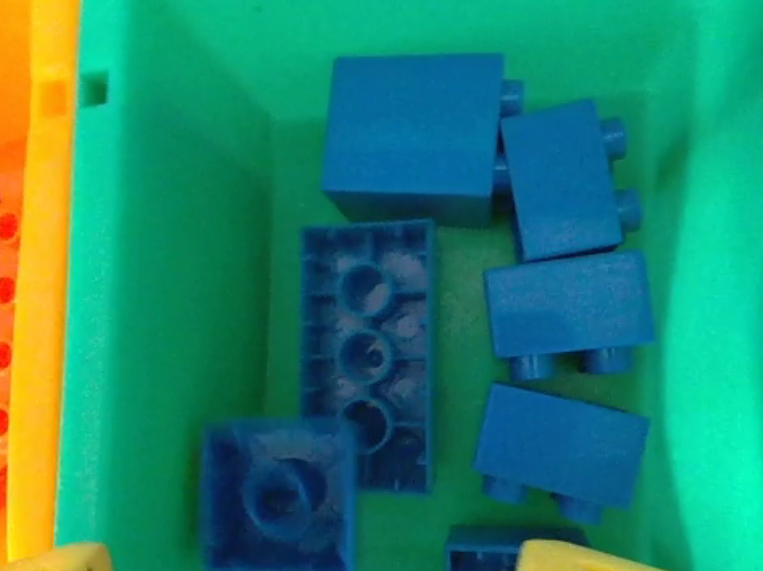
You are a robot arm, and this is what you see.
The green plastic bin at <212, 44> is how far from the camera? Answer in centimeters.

14.0

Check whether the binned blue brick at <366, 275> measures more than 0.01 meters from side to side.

Yes.

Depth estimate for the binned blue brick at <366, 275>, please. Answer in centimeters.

15.2

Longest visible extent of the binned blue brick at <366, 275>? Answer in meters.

0.062

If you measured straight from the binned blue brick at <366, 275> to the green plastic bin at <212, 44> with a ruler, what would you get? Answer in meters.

0.063

